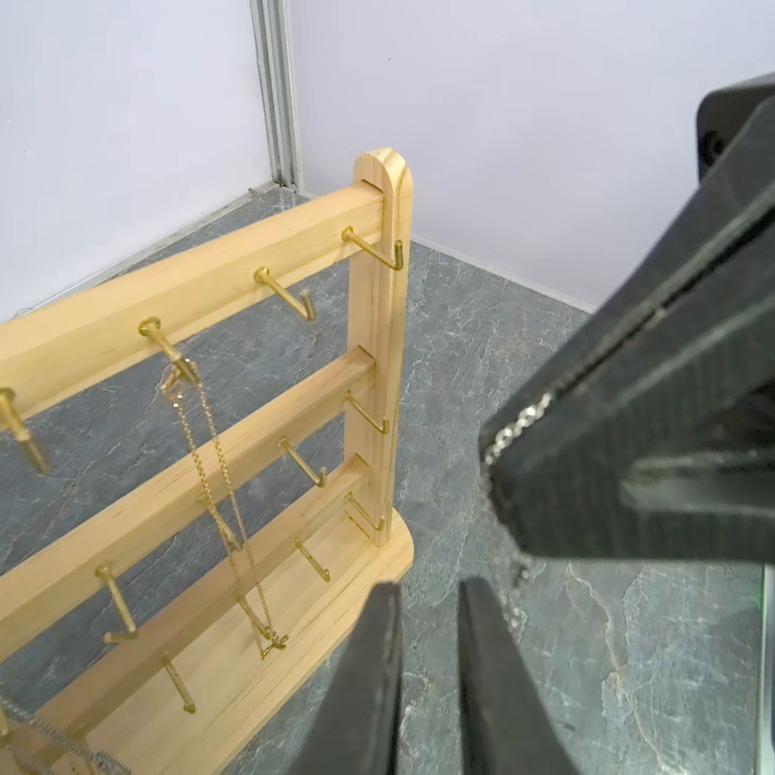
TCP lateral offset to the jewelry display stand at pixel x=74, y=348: left by 10.3 centimeters
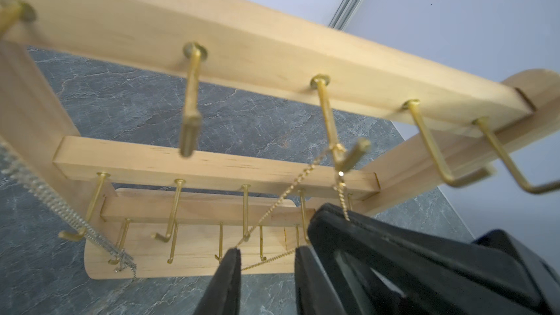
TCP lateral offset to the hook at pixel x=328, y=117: right by 1.9 centimeters
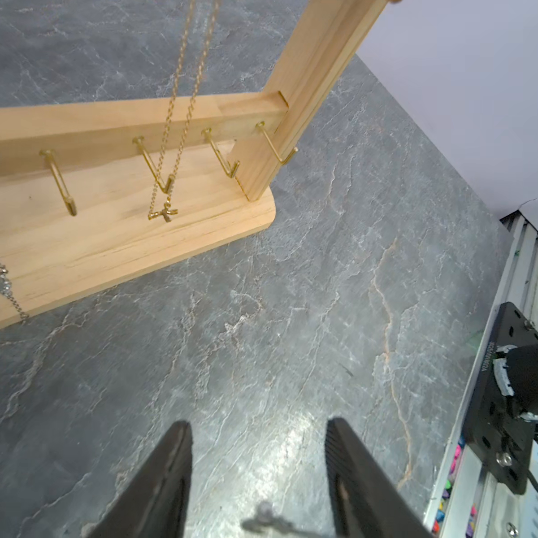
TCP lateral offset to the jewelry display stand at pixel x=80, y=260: left by 10.9 centimeters
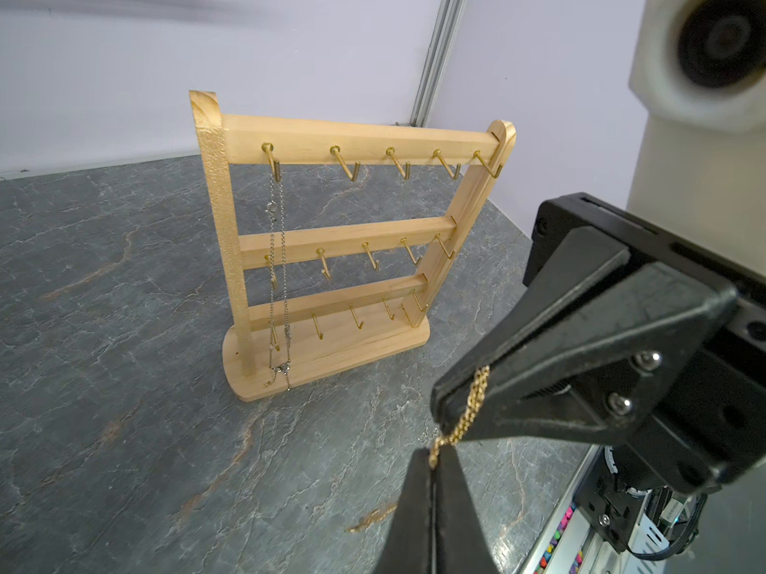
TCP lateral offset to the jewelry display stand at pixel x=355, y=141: left by 4.7 centimeters
